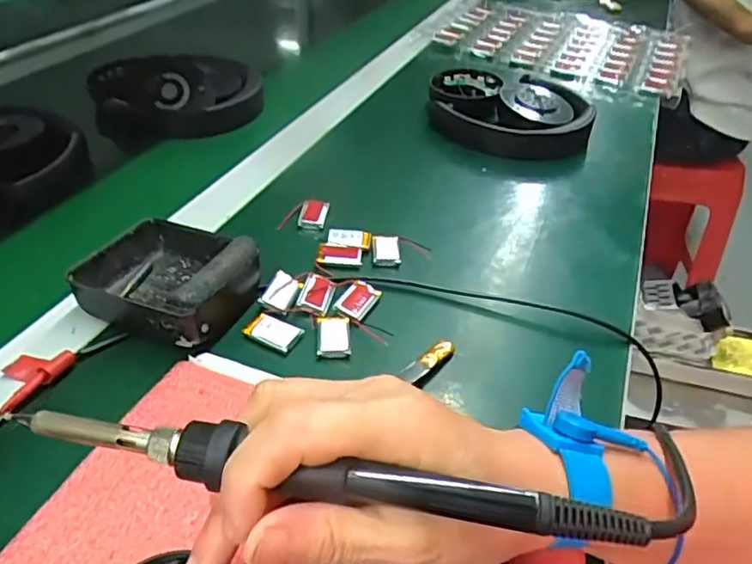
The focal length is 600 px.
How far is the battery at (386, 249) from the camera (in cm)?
43.7
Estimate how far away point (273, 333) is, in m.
0.36
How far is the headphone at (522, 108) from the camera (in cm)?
64.0
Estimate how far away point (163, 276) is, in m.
0.35
